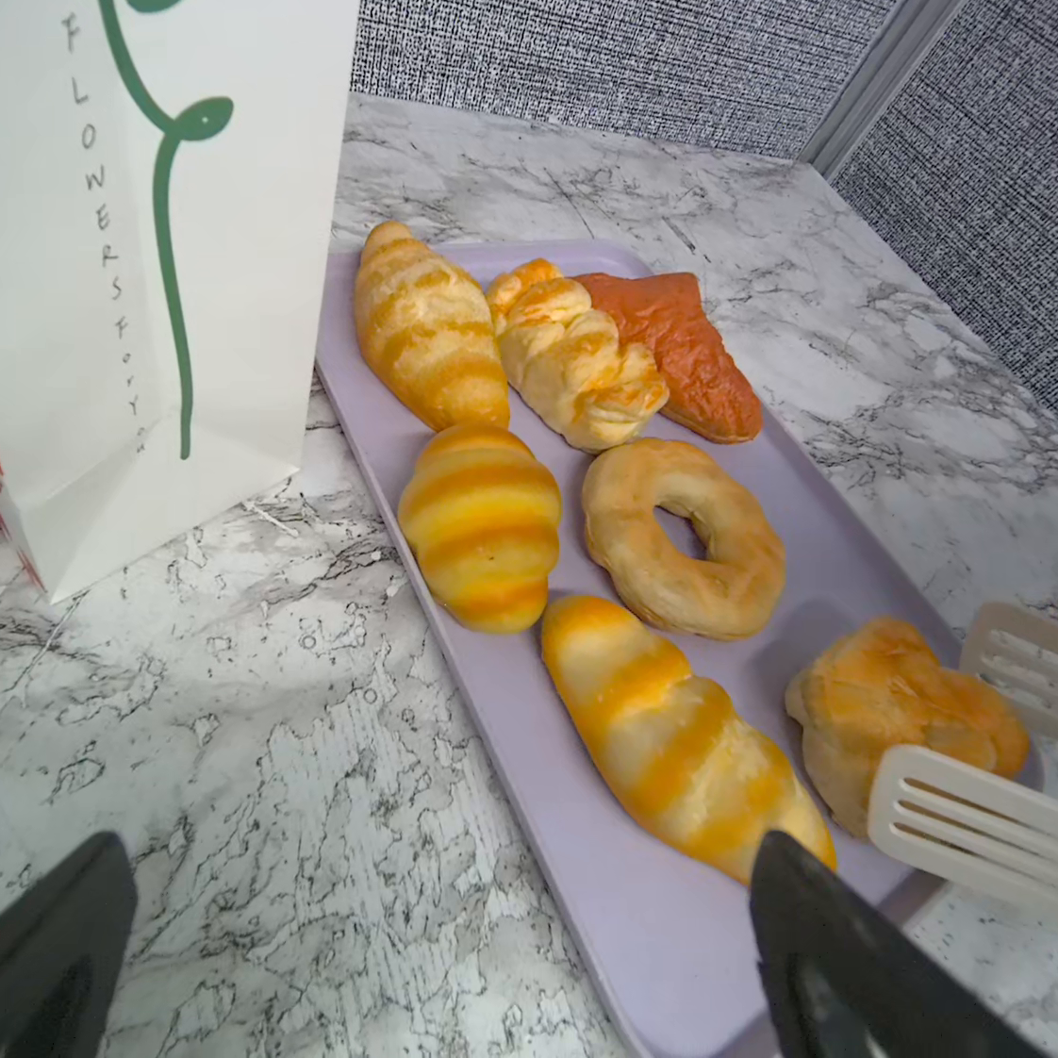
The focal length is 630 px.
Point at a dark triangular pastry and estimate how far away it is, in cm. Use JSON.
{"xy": [678, 347], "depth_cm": 35.7}
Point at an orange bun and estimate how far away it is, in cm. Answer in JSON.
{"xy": [895, 701], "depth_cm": 25.5}
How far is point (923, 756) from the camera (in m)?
0.218
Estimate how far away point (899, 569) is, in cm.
34.8
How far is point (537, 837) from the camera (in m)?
0.221
